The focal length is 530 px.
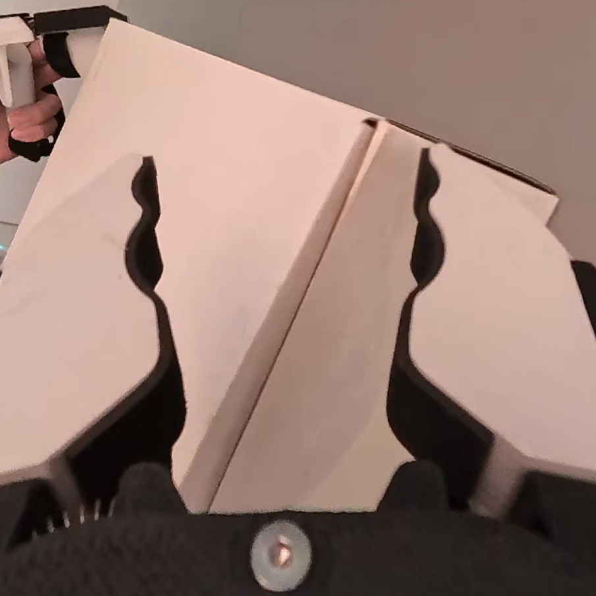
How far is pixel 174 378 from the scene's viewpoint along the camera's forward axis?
0.080 meters

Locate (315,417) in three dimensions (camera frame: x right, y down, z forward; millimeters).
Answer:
(5, 36, 184)

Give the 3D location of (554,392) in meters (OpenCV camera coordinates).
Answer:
(0.033, 0.011, 0.073)

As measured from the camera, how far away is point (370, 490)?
0.211 m

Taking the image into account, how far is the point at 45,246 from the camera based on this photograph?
95 millimetres

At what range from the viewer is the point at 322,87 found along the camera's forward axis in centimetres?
32.1

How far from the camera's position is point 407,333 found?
80mm

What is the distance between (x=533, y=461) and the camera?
67 mm

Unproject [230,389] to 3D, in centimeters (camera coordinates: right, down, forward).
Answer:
(-2.0, 2.5, 16.4)

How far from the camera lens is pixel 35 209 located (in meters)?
0.367

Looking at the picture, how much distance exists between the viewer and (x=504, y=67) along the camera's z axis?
8.76 inches

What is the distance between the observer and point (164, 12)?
55.8cm
